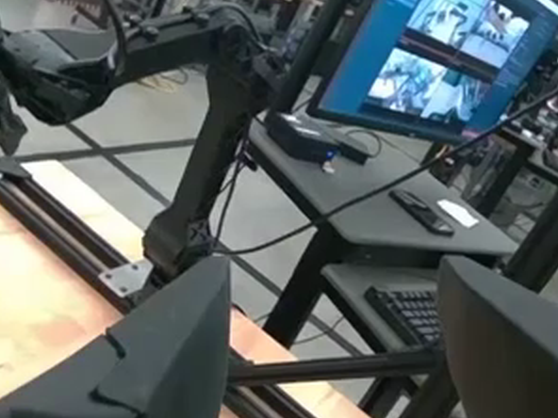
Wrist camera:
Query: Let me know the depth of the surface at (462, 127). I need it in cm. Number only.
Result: 144.9
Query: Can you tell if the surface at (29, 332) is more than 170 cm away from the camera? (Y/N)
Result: N
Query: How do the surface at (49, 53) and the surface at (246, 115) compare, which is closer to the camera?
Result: surface at (49, 53)
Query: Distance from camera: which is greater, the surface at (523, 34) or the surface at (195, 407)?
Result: surface at (523, 34)
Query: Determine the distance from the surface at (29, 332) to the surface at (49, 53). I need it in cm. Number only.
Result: 39.9
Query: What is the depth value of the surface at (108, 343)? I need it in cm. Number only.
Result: 7.3
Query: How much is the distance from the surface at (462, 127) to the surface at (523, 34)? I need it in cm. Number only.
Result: 24.7
